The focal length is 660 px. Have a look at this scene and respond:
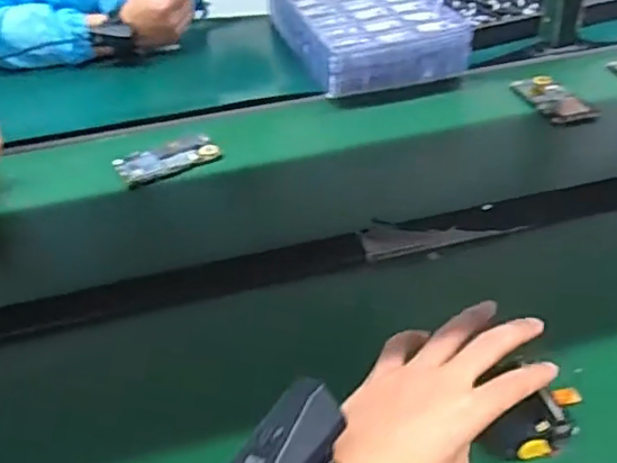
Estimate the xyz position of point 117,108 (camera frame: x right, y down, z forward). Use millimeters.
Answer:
(-336, -216, 1164)

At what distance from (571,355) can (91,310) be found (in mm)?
446

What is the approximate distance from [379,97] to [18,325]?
57.5 centimetres

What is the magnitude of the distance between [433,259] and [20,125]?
29.79 inches

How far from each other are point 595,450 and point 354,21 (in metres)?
0.685

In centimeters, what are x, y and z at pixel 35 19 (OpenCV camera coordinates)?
(-41.1, -31.9, 99.7)

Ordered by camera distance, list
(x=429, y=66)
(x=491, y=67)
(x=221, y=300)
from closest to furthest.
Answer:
(x=221, y=300)
(x=429, y=66)
(x=491, y=67)

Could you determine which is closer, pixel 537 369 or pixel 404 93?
pixel 537 369

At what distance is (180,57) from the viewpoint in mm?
1198

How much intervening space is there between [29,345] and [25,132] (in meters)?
0.586

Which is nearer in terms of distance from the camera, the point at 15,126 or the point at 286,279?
the point at 286,279

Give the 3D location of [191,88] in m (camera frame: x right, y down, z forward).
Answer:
(-0.215, -0.263, 1.216)

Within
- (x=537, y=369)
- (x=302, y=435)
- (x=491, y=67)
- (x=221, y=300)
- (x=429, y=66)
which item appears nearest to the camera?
(x=302, y=435)

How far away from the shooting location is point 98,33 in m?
1.024

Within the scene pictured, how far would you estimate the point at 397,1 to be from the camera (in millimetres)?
1016

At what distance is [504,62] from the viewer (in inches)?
39.61

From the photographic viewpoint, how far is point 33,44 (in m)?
1.007

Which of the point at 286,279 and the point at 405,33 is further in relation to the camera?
the point at 405,33

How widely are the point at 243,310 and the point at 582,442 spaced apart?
340mm

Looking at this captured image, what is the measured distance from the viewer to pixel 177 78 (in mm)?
1197

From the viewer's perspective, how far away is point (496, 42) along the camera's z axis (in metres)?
1.017

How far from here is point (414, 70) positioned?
91.1cm

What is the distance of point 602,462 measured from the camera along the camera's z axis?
472 millimetres
